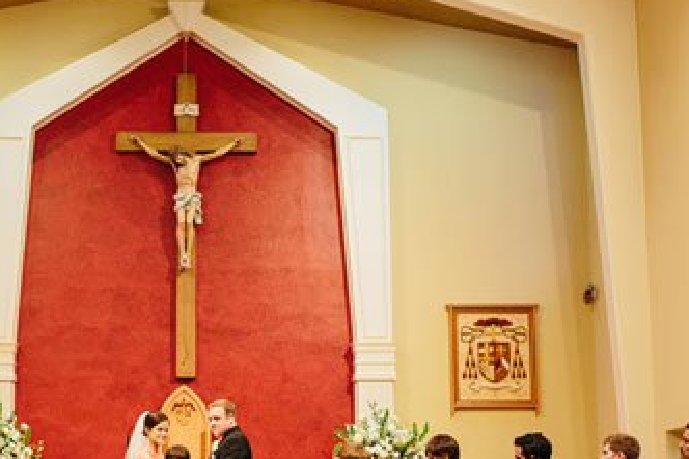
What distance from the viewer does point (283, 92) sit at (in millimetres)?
13314

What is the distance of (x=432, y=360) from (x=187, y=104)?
10.3ft

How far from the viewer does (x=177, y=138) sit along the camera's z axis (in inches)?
515

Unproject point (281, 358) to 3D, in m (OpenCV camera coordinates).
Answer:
(-0.55, 1.13, 12.99)

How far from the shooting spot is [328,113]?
1327 centimetres

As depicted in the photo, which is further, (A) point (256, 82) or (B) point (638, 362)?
(A) point (256, 82)

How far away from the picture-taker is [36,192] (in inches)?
512

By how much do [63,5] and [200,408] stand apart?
152 inches

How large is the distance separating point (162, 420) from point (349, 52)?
558 cm

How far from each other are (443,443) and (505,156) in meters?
6.29

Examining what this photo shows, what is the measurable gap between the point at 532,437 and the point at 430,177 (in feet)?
20.7

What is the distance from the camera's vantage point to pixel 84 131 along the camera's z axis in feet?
43.3

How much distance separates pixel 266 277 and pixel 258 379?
920 millimetres

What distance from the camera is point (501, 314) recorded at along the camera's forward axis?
13094 mm

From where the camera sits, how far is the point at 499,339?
1305 cm

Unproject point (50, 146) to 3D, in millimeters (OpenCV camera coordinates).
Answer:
(-2620, -747, 13119)

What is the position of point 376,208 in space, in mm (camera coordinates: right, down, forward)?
(278, -179, 13133)

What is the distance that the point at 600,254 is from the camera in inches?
479

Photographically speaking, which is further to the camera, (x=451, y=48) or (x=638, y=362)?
(x=451, y=48)

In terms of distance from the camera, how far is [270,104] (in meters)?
13.5
